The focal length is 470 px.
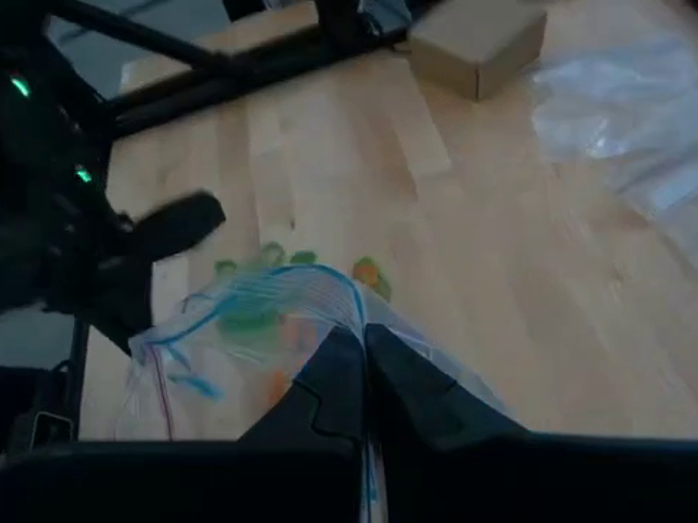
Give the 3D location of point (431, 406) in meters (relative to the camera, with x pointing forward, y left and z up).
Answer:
(0.067, -0.011, -0.020)

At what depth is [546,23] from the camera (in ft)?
1.89

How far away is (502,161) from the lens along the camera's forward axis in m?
0.48

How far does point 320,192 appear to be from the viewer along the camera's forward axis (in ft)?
1.69

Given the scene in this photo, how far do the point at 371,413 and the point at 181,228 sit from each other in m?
0.21

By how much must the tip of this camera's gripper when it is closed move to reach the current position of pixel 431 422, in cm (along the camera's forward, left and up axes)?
(-4.7, -0.9, -0.2)

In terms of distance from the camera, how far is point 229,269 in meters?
0.49

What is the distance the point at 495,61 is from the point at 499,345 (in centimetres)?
30.1

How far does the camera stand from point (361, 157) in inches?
20.82

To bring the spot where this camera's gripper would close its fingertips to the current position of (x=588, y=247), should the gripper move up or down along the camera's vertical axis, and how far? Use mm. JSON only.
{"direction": "up", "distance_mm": 31}

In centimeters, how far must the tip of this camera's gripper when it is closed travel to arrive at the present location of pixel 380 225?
37.3

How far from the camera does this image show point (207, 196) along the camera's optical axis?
0.949 ft

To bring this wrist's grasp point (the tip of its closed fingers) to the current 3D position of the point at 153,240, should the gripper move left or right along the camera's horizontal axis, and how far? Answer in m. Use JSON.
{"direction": "left", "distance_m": 0.118}

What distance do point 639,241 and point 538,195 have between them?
9.0cm

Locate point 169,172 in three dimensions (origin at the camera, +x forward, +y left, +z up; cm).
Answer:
(58.7, 23.0, 11.4)

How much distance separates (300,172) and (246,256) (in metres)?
0.12

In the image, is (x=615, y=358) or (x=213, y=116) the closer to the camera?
(x=615, y=358)

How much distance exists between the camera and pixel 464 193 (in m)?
0.48

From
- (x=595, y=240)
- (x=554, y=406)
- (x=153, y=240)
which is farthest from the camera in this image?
(x=595, y=240)

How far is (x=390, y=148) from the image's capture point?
1.726 ft

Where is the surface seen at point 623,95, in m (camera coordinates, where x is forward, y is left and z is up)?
(0.493, -0.273, 0.167)

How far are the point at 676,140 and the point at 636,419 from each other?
26.2 centimetres

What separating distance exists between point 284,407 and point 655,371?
0.38 metres

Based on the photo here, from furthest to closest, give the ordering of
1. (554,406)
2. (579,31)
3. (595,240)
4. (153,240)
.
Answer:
(579,31) > (595,240) > (554,406) > (153,240)

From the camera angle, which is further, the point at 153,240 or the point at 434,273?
the point at 434,273

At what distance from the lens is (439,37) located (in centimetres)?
52.7

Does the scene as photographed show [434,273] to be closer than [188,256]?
Yes
